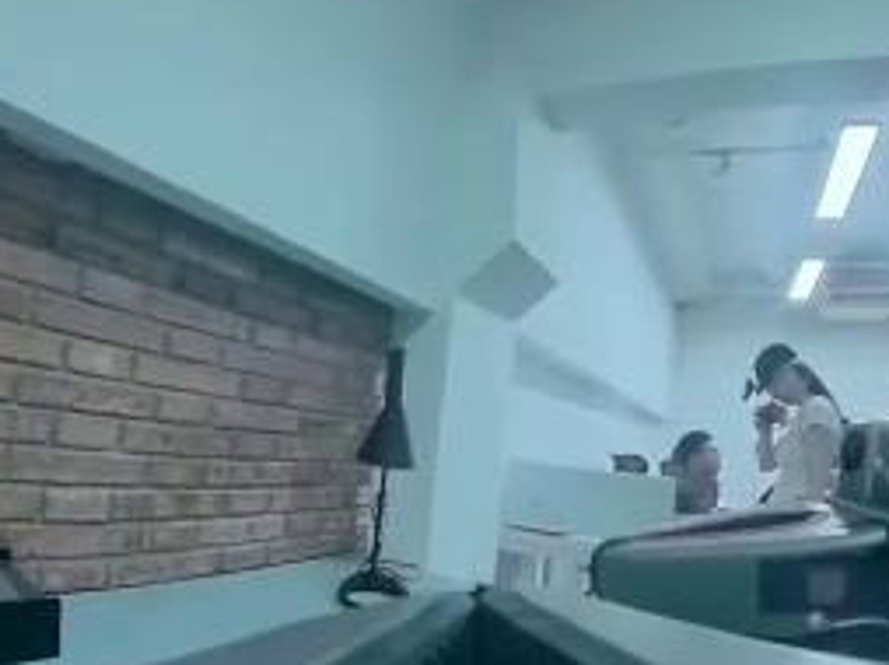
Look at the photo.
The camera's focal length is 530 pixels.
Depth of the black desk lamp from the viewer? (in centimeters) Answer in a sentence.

The camera sees the black desk lamp at a depth of 98.3 cm.

